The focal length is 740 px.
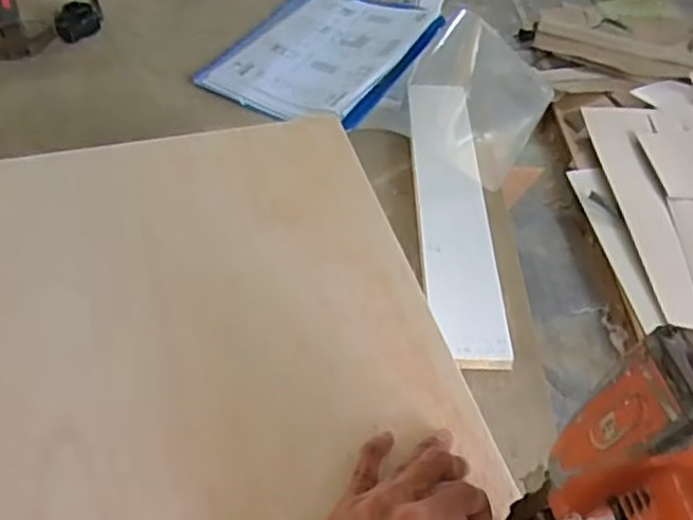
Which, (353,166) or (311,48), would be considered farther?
(311,48)

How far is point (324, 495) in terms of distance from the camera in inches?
18.56

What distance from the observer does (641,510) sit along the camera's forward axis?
0.37 meters

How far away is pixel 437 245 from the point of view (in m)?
0.82

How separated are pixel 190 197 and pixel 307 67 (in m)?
0.48

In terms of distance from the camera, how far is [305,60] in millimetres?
1053

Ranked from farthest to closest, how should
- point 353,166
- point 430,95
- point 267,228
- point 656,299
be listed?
point 656,299, point 430,95, point 353,166, point 267,228

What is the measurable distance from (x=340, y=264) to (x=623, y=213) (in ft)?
4.89

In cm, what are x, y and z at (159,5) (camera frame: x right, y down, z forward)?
(-28.2, -38.3, 111.0)

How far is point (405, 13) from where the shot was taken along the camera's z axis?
3.648 feet

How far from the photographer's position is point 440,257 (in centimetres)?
81.1

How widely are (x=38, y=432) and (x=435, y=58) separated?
0.78m

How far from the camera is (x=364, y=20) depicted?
1112 mm

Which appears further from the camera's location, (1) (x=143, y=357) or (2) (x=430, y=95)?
(2) (x=430, y=95)

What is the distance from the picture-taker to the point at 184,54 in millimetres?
1038

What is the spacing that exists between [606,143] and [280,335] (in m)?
1.71

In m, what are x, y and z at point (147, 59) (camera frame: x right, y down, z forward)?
(-0.275, -0.276, 1.019)

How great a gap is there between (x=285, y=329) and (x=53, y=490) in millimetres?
187

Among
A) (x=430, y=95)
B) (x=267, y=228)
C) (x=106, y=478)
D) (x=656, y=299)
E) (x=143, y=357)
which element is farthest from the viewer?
(x=656, y=299)

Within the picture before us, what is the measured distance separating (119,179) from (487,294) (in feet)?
1.26

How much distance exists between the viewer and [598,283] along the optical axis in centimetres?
189.1

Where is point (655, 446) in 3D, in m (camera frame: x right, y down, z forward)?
(0.148, 0.089, 0.350)

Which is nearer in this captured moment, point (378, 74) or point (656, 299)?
point (378, 74)
